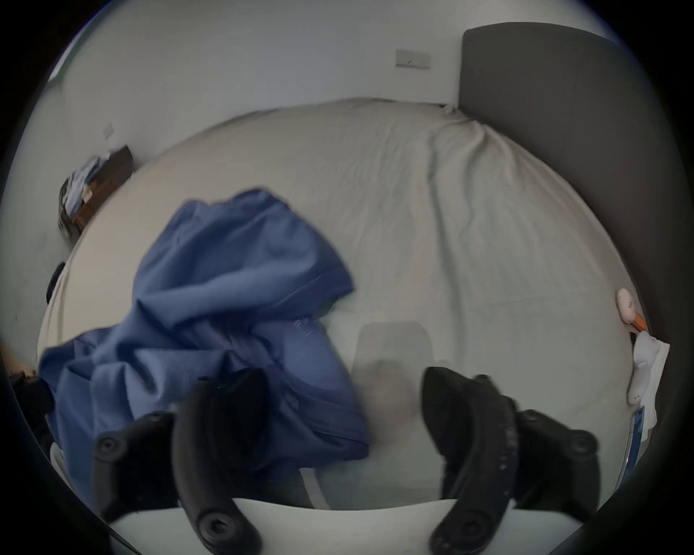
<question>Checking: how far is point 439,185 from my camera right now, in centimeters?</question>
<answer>It's 23.1 cm away.</answer>
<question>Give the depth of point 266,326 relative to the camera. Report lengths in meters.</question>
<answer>Estimated at 0.125 m.</answer>
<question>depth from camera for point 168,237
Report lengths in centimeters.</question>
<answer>Approximately 20.7 cm.</answer>
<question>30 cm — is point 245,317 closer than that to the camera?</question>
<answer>yes</answer>
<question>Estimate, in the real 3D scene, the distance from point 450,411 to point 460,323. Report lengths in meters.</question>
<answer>My estimate is 0.077 m.</answer>
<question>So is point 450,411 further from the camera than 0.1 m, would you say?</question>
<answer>no</answer>
